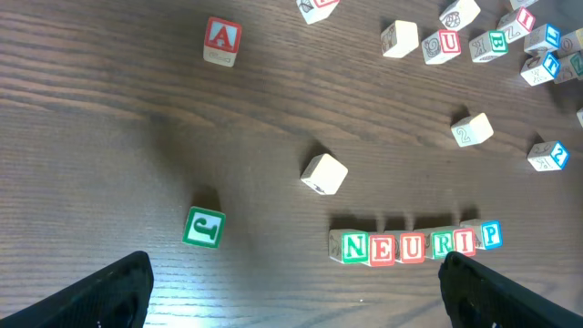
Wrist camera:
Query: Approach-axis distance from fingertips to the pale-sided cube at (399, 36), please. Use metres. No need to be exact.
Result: Approx. 0.29 metres
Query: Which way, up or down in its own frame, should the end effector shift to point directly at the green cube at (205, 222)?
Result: Down
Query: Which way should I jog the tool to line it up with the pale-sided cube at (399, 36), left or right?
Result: Right
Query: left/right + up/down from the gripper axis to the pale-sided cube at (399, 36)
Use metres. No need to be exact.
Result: Right 0.12 metres and up 0.06 metres
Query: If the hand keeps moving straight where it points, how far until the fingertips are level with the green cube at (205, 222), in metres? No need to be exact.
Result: Approx. 0.13 metres
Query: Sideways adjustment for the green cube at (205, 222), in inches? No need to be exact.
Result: Left 3 inches
